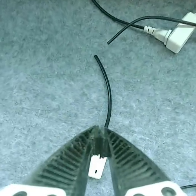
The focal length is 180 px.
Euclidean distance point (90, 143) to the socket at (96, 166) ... 6.3 inches
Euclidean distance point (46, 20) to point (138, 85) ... 7.0 inches
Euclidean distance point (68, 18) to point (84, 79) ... 4.0 inches
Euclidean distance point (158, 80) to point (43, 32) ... 7.7 inches
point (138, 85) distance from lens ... 10.6 inches
